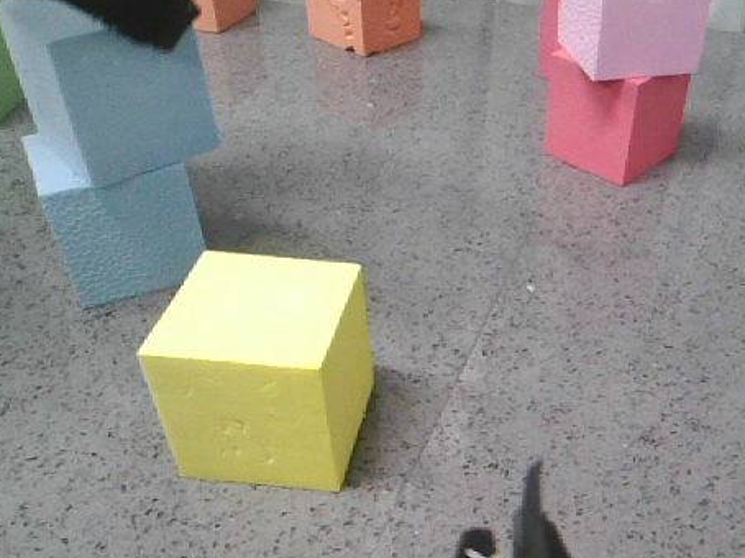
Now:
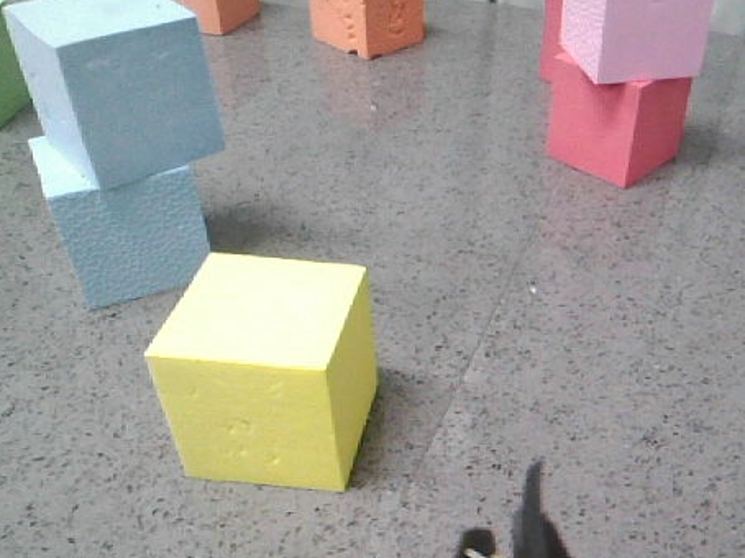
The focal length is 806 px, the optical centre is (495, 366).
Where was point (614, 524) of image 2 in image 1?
[611, 523]
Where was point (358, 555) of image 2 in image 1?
[354, 555]
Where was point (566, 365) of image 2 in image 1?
[564, 363]
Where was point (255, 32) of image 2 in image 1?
[251, 29]
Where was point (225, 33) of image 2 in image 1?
[222, 30]
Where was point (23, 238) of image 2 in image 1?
[18, 237]
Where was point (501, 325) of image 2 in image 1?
[498, 323]
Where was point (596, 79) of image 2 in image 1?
[594, 76]
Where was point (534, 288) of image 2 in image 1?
[531, 286]
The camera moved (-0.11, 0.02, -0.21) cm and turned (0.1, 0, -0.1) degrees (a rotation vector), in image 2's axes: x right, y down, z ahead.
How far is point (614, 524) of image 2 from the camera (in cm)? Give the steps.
Match in image 1: (611, 523)
Lens distortion: small
Corrected for the turn = (611, 523) rotated by (-0.1, 0, 0.1) degrees = (611, 525)
Parallax in x = 611 - 614 = -3 px, too small to triangulate
Depth ~ 29.6 cm
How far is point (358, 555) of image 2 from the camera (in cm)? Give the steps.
Match in image 1: (354, 555)
Lens distortion: small
Corrected for the turn = (354, 555) rotated by (-0.1, 0, 0.1) degrees = (354, 556)
Parallax in x = 354 - 358 = -4 px, too small to triangulate
Depth ~ 28.3 cm
